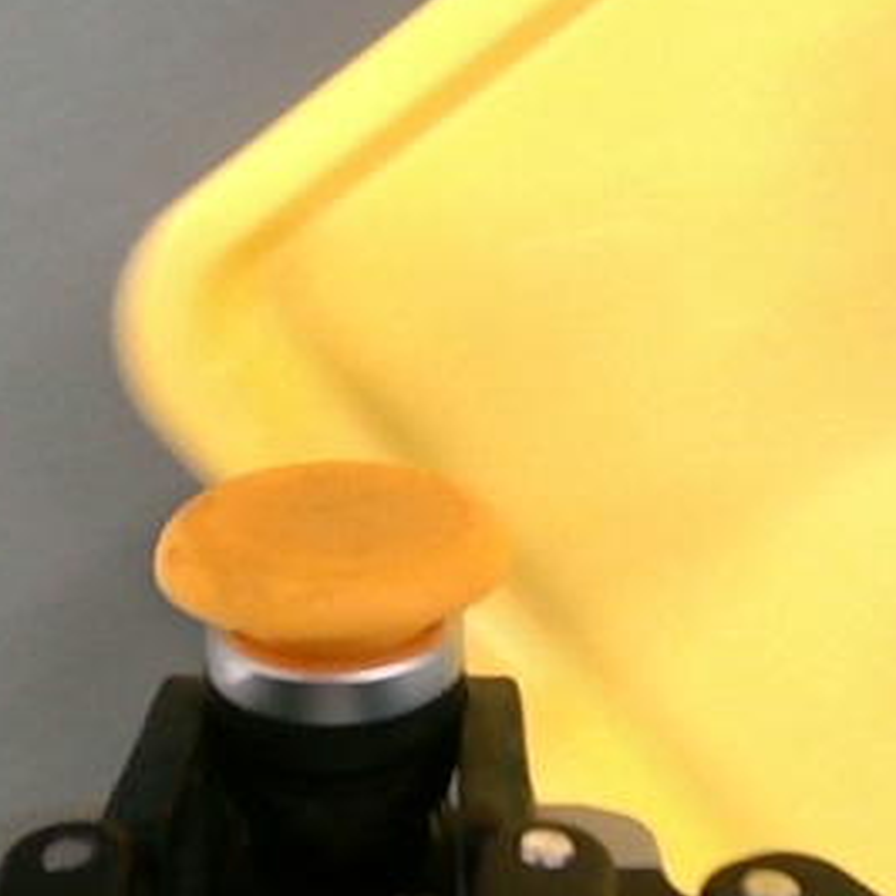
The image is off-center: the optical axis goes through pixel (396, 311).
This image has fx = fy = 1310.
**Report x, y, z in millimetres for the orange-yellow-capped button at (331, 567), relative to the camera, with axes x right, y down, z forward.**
[-7, 28, 142]

